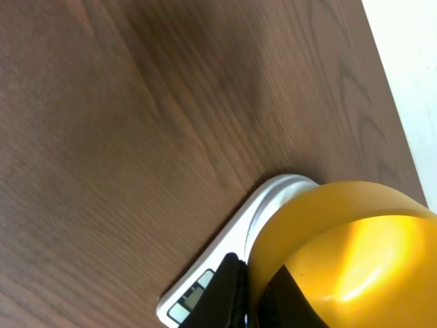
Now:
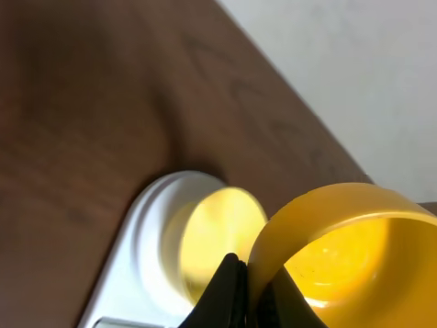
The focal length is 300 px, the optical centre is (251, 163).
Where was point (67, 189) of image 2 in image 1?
[223, 155]
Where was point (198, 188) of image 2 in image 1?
hidden
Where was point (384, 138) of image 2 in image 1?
out of view
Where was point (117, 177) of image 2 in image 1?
[256, 160]
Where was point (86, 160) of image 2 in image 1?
[242, 138]
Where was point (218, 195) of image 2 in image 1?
hidden
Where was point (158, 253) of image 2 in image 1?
hidden
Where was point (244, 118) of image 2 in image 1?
[359, 150]
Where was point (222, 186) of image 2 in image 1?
hidden
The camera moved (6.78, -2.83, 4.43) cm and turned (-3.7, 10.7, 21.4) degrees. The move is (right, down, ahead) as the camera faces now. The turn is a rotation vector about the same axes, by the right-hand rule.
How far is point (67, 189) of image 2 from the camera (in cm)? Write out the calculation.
Same point in image 1: (223, 155)
Lens distortion: small
Without the rotation = (223, 155) rotated by (3.7, -10.7, -21.4) degrees = (161, 157)
Parallax in x = 161 − 67 = 94 px
Pixels from centre = 161 − 251 = -90 px
Depth = (focal length × move right − pixels from centre × move ahead) ÷ parallax = (300 × 6.78 − (-90) × 4.43) ÷ 94 = (2034 − (-398.7)) ÷ 94 = 2432.7 ÷ 94 = 25.9 cm
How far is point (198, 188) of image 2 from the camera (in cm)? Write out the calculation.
Same point in image 1: hidden, so can't triangulate
Depth ≈ 31.6 cm
